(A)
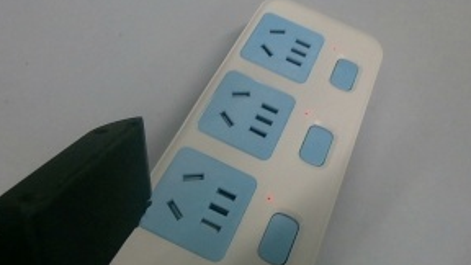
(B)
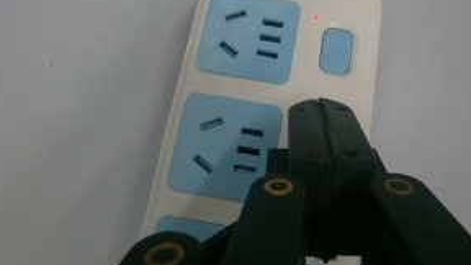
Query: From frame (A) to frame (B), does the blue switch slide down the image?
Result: no
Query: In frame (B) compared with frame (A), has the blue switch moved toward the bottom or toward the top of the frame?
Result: toward the top
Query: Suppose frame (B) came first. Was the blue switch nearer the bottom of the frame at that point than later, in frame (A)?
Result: no
